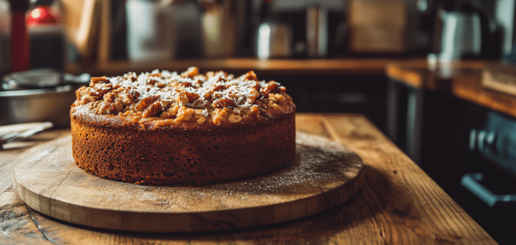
In camera coordinates, the point at (150,134) has a depth of 57.4 cm.
Judging by eye, the cake crust at (185,138) is 57.5 cm from the camera.
A string stretched from the cake top at (185,96) to the cake crust at (185,138) would measure 4.3 cm.
Of the round wooden board at (188,203) and the cake top at (185,96), the camera is farther from the cake top.
The z-distance from the camera to the point at (347,189) is 55.4 cm.
A straight line from the point at (150,134) to the round wooden board at (188,203) would be 9.3 cm long.
